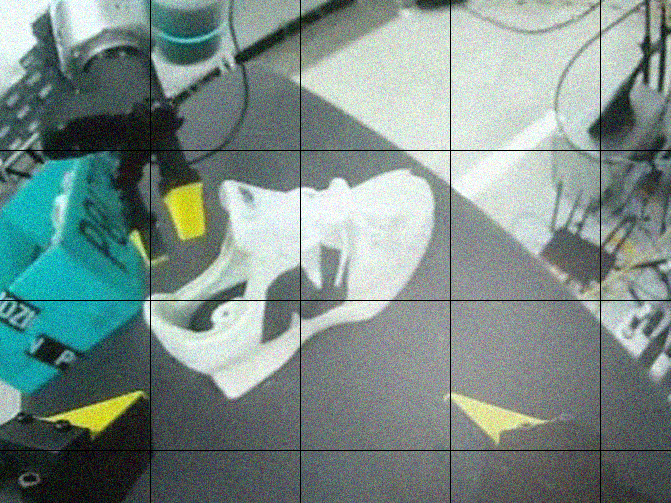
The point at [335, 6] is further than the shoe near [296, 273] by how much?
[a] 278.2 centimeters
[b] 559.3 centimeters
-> a
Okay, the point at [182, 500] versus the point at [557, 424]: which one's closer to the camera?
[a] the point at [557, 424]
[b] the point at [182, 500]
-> a
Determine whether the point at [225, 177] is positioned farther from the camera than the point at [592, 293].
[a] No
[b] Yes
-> a
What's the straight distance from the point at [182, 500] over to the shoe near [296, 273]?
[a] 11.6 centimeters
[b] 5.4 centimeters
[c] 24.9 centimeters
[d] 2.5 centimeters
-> c
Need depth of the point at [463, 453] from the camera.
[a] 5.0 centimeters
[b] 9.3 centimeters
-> b
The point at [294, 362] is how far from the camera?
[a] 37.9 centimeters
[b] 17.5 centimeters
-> a
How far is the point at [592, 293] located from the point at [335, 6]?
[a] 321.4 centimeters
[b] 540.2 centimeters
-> a
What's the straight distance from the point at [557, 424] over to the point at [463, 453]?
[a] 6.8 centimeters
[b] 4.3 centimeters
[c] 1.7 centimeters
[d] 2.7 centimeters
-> d
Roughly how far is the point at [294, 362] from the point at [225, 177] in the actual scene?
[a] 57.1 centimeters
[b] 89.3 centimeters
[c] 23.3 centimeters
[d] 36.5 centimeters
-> d
